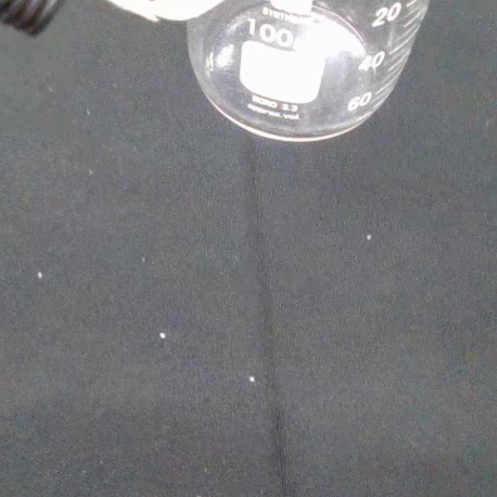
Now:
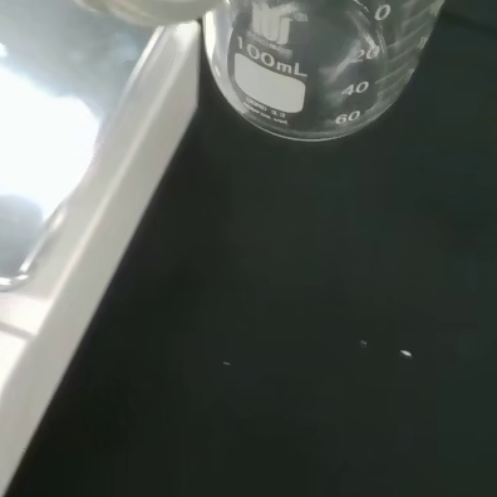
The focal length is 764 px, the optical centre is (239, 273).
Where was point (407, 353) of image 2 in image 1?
out of view
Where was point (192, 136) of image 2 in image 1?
out of view
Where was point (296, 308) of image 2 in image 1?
out of view
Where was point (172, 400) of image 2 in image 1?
out of view
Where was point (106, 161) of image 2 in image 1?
out of view
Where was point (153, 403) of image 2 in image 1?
out of view
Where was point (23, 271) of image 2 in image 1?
out of view
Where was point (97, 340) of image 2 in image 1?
out of view
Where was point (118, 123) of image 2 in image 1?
out of view
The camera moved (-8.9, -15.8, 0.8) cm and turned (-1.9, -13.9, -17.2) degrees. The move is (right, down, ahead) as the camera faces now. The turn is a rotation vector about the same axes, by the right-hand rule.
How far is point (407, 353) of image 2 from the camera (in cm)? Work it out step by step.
In image 1: out of view, so can't triangulate
Depth: about 31.5 cm
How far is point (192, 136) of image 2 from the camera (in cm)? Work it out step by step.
In image 1: out of view, so can't triangulate
Depth: about 35.5 cm
